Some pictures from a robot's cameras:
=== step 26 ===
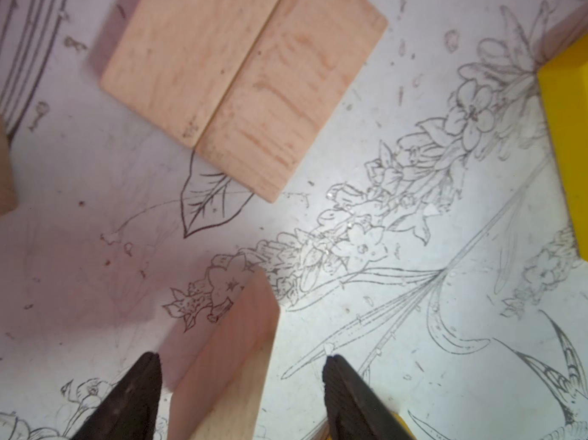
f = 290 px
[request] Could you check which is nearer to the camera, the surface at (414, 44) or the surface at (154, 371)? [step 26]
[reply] the surface at (154, 371)
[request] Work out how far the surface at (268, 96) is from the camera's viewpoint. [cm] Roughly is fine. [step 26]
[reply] about 8 cm
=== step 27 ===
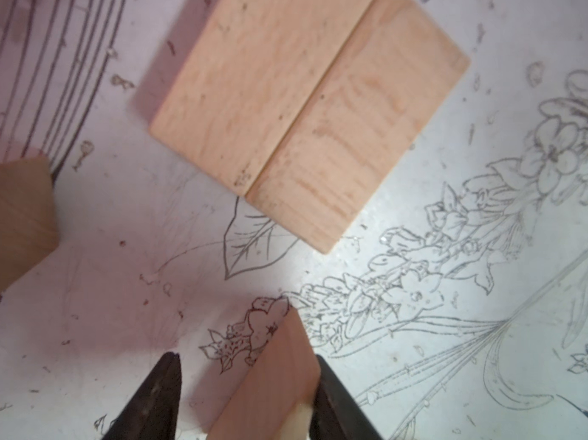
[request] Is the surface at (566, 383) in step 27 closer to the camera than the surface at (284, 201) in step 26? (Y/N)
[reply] N
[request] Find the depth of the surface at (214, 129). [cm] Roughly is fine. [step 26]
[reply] about 8 cm
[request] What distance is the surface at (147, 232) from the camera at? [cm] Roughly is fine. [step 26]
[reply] about 9 cm
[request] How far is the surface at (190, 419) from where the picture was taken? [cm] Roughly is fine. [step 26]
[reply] about 9 cm
